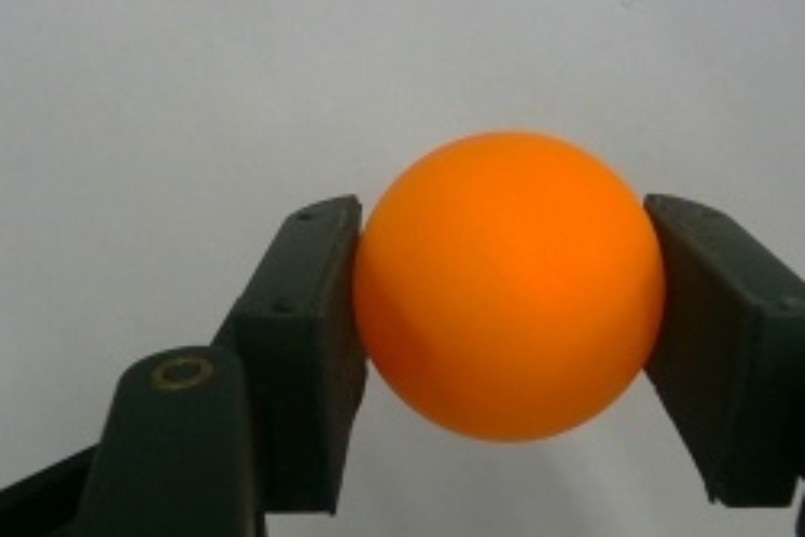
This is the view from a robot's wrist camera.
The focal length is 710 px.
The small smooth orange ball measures 41 mm across.
